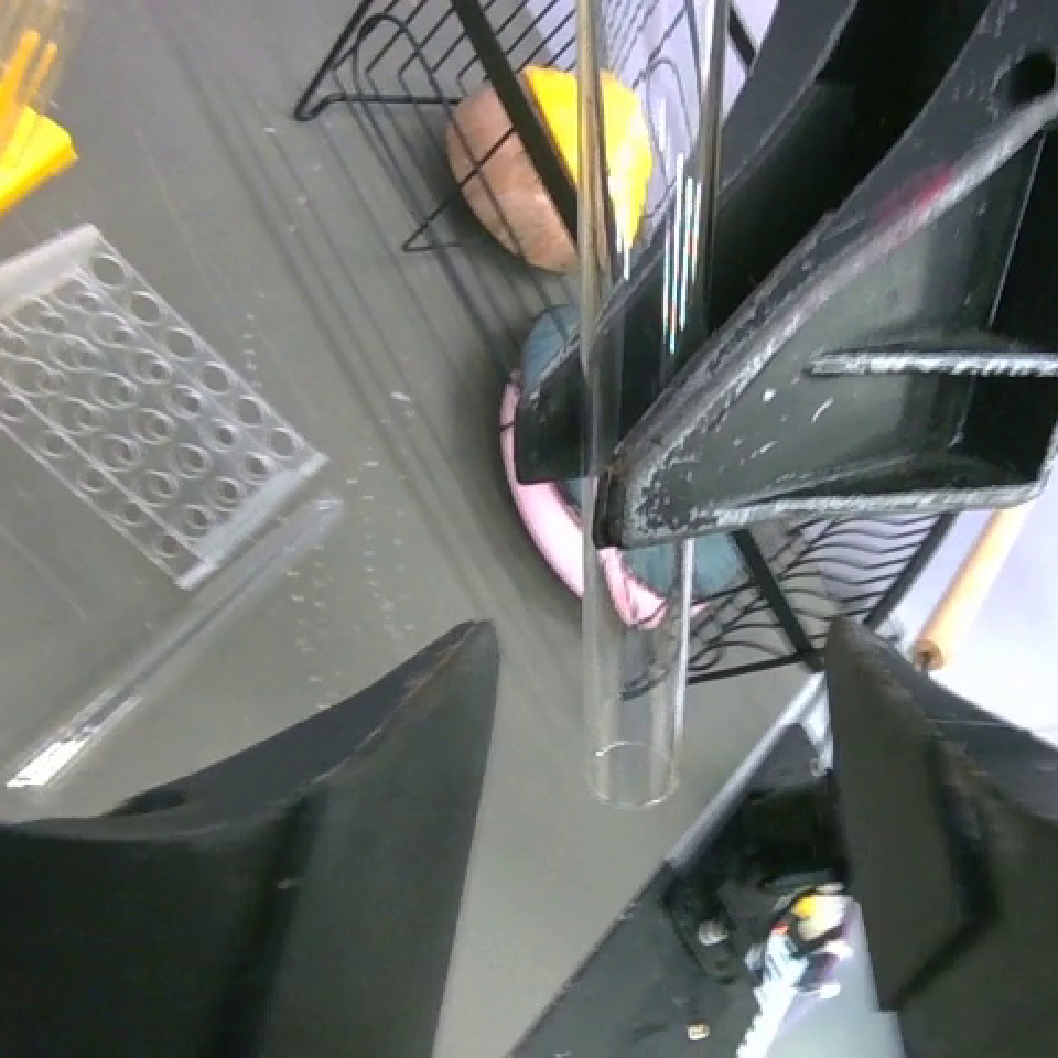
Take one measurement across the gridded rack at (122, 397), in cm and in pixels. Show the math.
Physical span: about 8.3 cm
Edge pixels: (45, 467), (186, 324)
Span in the image = sqrt((186 - 45)^2 + (467 - 324)^2) = 201 px
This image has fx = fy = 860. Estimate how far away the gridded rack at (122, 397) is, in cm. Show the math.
Distance = focal length * physical span / span in the image = 860 * 8.3 / 201 = 35.5 cm
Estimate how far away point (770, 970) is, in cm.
53.9
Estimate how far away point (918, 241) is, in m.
0.12
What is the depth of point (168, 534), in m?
0.36
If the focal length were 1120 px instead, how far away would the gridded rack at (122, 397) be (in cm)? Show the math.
Distance = focal length * physical span / span in the image = 1120 * 8.3 / 201 = 46.2 cm
